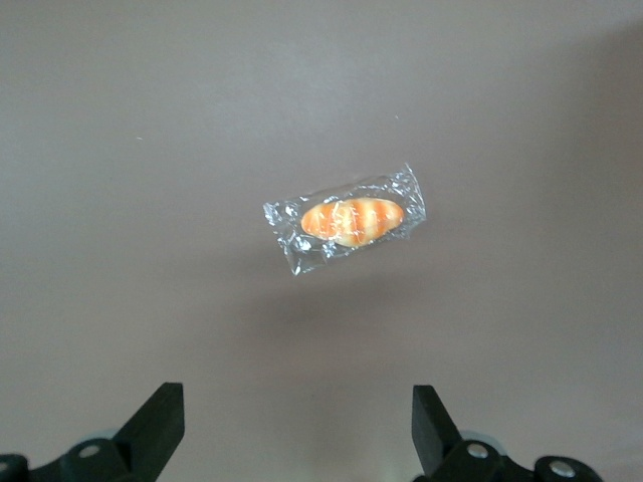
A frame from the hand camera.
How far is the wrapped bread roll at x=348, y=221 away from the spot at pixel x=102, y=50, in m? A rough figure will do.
approx. 0.37 m
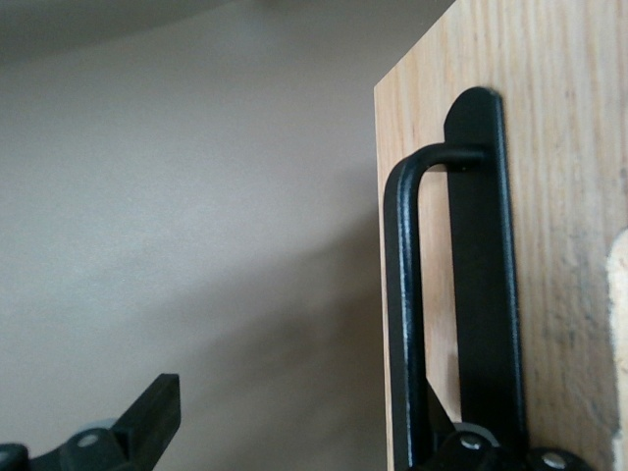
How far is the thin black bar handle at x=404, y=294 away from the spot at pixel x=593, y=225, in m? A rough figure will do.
approx. 0.05 m
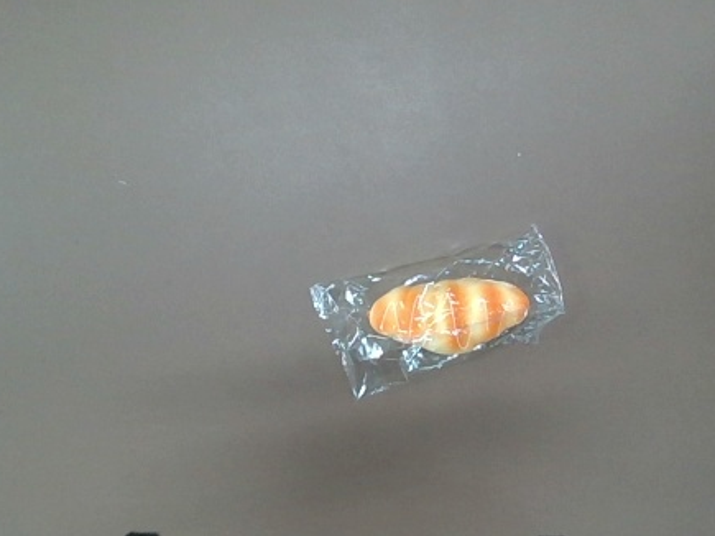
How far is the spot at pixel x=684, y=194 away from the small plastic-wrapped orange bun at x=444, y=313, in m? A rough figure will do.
approx. 0.23 m
